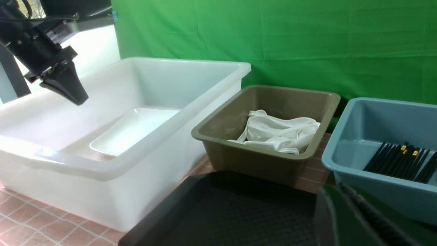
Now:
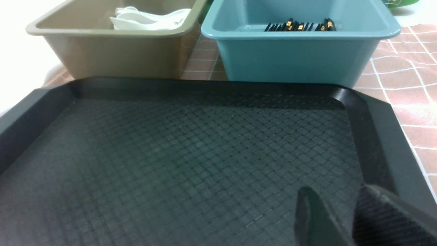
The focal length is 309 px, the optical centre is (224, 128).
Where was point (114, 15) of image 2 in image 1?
[247, 116]
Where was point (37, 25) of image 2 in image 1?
[198, 130]
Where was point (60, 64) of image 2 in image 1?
[204, 153]
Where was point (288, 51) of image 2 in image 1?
[398, 191]
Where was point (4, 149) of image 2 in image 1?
[166, 223]
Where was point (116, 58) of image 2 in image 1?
[249, 163]
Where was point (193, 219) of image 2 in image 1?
out of view
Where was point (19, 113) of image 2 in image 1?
[178, 196]
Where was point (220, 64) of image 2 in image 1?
[331, 177]
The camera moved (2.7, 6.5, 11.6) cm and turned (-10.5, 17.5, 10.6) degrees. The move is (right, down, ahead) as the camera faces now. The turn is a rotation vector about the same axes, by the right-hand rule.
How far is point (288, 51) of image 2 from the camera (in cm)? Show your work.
Same point in image 1: (398, 191)
Lens distortion: small
With the camera's turn undone = (398, 191) rotated by (10.5, -17.5, -10.6) degrees = (290, 109)
Shift in y = 109 - 51 = 58 px
Pixels from centre = 109 - 128 = -19 px
Depth = (focal length * move down - pixels from centre * move ahead) / shift = (309 * 6.5 - (-19) * 11.6) / 58 = (2008.5 - (-220.4)) / 58 = 2228.9 / 58 = 38.4 cm
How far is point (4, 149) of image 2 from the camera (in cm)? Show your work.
Same point in image 1: (166, 223)
Lens distortion: small
With the camera's turn undone = (166, 223) rotated by (10.5, -17.5, -10.6) degrees = (80, 188)
Shift in x = 80 - 4 = 76 px
Pixels from centre = 80 - 224 = -144 px
Depth = (focal length * move right - pixels from centre * move ahead) / shift = (309 * 2.7 - (-144) * 11.6) / 76 = (834.3 - (-1670.4)) / 76 = 2504.7 / 76 = 33.0 cm
